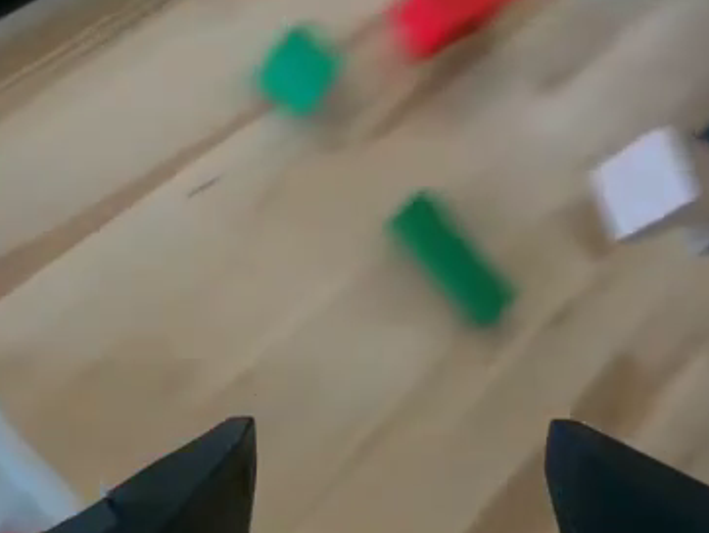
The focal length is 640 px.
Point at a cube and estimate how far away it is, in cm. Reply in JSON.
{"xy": [300, 69], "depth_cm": 30.2}
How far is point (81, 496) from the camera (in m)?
0.263
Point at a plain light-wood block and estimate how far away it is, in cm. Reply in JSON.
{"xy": [674, 181], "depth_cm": 21.0}
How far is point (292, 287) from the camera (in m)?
0.306
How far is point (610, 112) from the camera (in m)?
0.393
